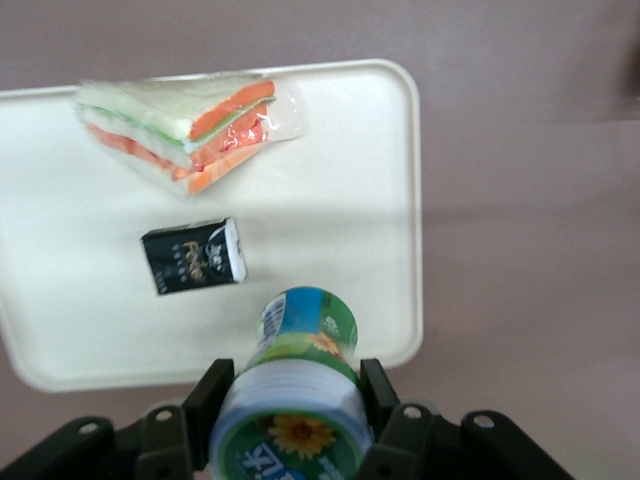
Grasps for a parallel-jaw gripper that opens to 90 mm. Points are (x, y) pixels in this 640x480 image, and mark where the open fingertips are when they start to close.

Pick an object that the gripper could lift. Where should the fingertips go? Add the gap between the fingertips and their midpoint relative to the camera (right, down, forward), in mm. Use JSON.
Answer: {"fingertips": [[176, 210], [201, 295]], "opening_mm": 78, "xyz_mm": [-118, 12, 336]}

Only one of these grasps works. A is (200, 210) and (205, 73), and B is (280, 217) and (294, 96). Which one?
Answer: A

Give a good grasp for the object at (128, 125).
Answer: [[164, 77], [181, 203]]

